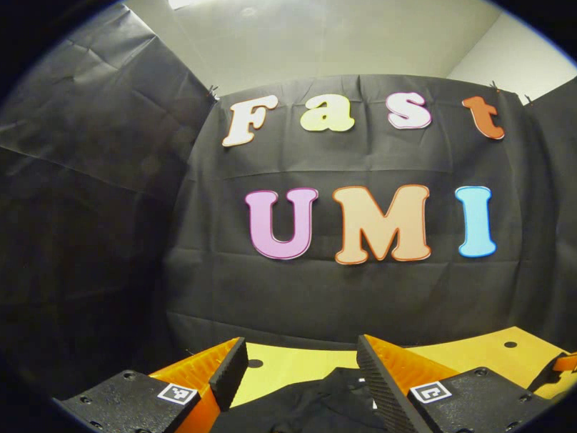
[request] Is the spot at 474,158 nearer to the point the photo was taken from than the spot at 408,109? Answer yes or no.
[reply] yes
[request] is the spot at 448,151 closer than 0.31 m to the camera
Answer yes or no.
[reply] no
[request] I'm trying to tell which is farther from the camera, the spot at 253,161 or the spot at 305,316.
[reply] the spot at 253,161
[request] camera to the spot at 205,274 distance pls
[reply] around 0.892 m
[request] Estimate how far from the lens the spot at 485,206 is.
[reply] around 0.562 m
